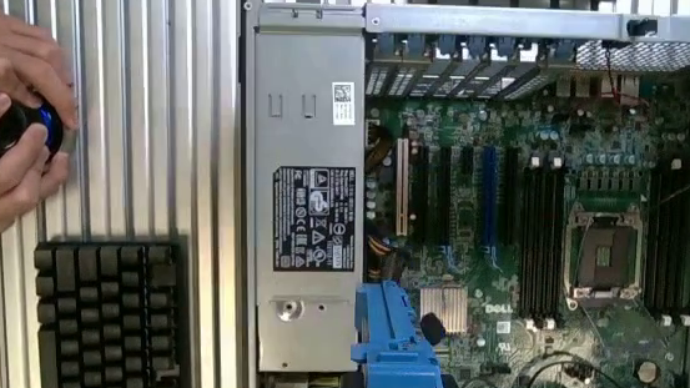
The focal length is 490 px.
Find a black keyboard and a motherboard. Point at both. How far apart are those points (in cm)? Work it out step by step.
Black keyboard: pixel (109, 296), depth: about 43.3 cm
Motherboard: pixel (528, 221), depth: about 46.2 cm
Offset across the image: about 38.7 cm
Depth offset = 46.2 - 43.3 = 2.9 cm
Straight-line distance = sqrt(offset across the image^2 + depth offset^2) = sqrt(38.7^2 + 2.9^2) = 38.8 cm
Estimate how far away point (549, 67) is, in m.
0.348
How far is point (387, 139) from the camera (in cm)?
38.6
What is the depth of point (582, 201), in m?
0.465
